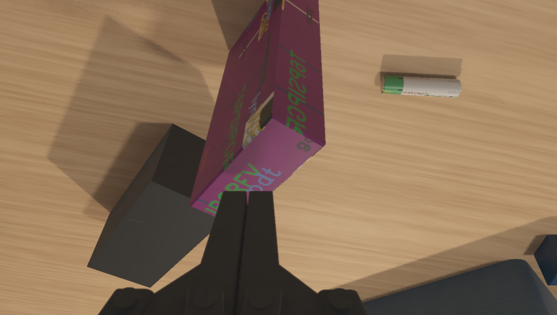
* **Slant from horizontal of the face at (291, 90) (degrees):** 90
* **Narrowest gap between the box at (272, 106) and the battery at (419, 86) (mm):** 59
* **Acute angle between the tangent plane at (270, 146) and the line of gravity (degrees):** 90
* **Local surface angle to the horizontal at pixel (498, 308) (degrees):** 90
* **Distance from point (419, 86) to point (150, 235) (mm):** 199
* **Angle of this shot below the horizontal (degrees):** 45
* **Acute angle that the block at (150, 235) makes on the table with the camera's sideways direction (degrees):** 54
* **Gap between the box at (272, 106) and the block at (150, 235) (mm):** 70
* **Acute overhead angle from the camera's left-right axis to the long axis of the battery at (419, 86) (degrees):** 2
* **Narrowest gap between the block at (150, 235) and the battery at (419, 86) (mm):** 111
